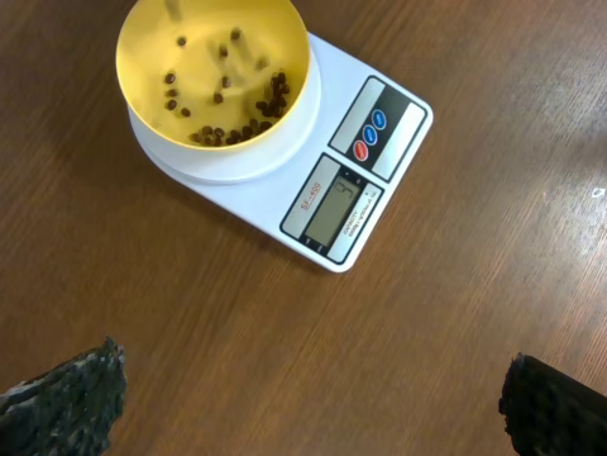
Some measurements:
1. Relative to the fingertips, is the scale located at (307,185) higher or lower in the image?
higher
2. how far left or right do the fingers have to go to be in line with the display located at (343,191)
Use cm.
right: 1.7 centimeters
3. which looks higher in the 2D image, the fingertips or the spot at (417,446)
the fingertips
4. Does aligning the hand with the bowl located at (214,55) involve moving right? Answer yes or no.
no
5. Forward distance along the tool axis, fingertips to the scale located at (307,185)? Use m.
0.221 meters
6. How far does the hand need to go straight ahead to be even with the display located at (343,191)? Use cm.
22.2 centimeters
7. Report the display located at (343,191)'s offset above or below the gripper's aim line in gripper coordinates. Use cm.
down: 4.0 centimeters
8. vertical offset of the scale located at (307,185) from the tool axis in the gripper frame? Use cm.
down: 3.5 centimeters
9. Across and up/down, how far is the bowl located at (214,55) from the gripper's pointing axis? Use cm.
left: 7.7 centimeters, up: 5.4 centimeters
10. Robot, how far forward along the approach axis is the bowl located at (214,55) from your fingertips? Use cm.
25.3 centimeters
